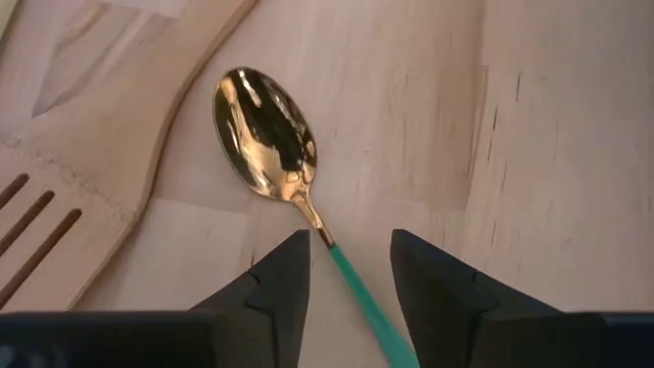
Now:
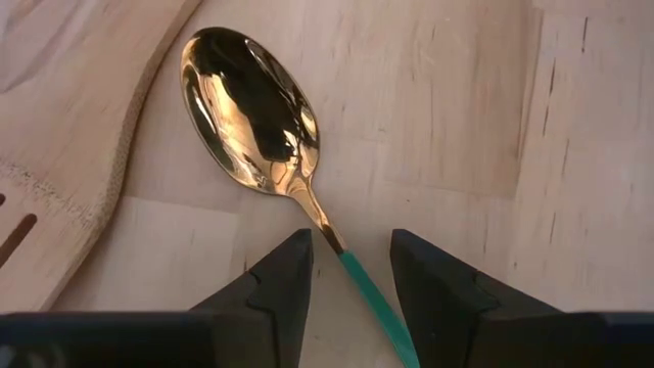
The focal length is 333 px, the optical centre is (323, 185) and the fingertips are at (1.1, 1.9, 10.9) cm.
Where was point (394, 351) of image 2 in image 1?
[378, 342]
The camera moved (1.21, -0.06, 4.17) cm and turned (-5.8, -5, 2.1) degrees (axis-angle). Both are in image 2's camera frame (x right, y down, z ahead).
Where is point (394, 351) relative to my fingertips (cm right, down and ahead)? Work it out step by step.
Match in image 1: (378, 342)
Lens distortion: small
Without the rotation = (378, 342) rotated by (5.8, 5, -2.1) degrees = (410, 302)
Shift in y = 302 - 351 = -49 px
Pixels from centre = 302 - 185 = 117 px
Depth = (focal length * move down - pixels from centre * move ahead) / shift = (333 * (-0.06) - 117 * 4.17) / (-49) = (-19.98 - 487.89) / (-49) = -507.87 / (-49) = 10.4 cm
Right of the camera = (x - centre x) * depth / focal length = (394 - 323) * 10.4 / 333 = 2.2 cm
Down from the camera = (y - centre y) * depth / focal length = (351 - 185) * 10.4 / 333 = 5.2 cm
Offset = (right, down, depth) - fingertips = (2.2, 5.2, 10.4) - (1.1, 1.9, 10.9) = (1.1, 3.3, -0.5) cm
Between the fingers? no
